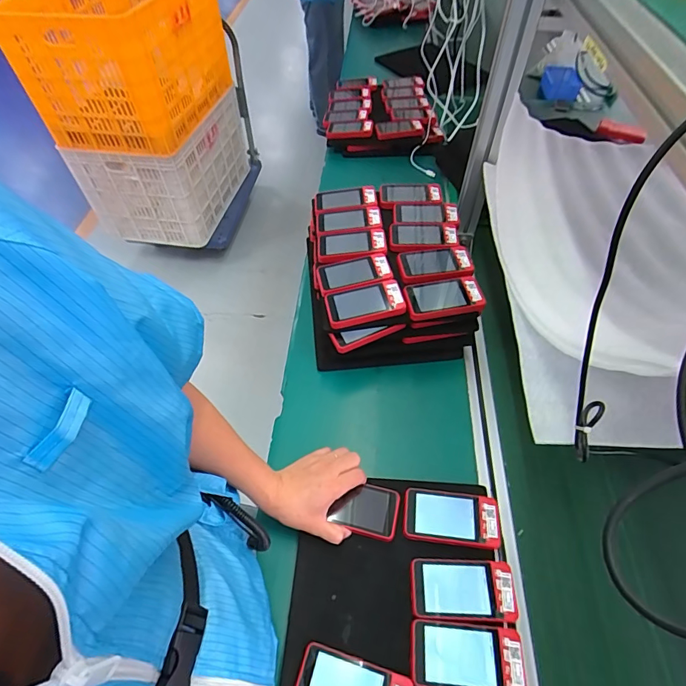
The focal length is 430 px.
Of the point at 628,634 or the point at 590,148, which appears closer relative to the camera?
the point at 628,634

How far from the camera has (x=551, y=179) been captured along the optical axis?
721 mm

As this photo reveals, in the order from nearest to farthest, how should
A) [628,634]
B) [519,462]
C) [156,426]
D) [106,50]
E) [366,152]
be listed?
[156,426], [628,634], [519,462], [366,152], [106,50]

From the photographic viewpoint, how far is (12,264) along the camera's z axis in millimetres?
193

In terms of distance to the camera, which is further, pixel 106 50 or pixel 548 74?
pixel 548 74

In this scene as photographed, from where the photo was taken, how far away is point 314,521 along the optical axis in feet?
1.733

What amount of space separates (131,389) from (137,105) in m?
1.437

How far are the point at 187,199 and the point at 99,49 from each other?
19.53 inches

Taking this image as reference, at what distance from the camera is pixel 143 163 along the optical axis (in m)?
1.494

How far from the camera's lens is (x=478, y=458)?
2.083 ft

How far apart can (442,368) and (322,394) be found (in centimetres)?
21.0

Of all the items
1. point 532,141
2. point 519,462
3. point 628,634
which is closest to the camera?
point 628,634

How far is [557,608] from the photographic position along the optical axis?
0.521 m

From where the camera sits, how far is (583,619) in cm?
50.8

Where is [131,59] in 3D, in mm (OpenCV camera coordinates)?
(-645, -865, 1299)

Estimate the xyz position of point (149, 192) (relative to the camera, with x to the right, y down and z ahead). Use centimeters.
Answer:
(-72.0, -56.2, 159.0)

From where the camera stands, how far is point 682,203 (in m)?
0.684

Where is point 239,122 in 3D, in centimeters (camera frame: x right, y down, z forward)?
(-46.1, -97.7, 189.1)

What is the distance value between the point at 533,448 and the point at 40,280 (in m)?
0.650

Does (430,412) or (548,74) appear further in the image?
(548,74)

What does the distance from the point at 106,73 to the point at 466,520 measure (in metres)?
1.555

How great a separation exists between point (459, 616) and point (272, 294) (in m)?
1.563

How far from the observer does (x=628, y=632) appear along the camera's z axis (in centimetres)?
49.8
